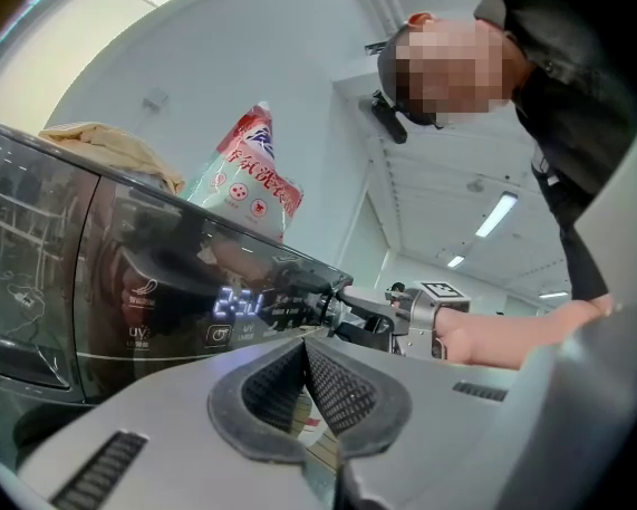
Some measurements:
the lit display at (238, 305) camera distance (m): 0.11
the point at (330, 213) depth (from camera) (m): 1.65
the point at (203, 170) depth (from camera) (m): 0.20
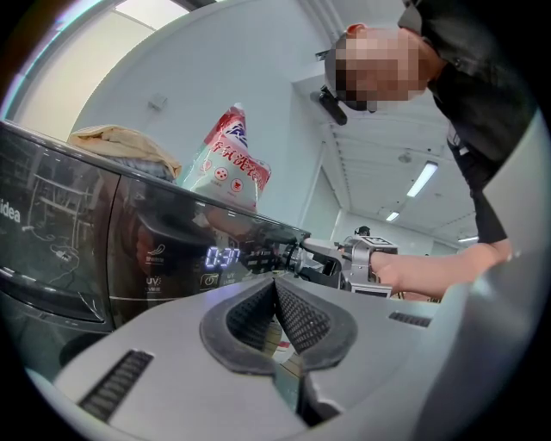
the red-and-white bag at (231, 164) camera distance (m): 0.21
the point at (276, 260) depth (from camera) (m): 0.21
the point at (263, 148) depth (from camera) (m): 1.09
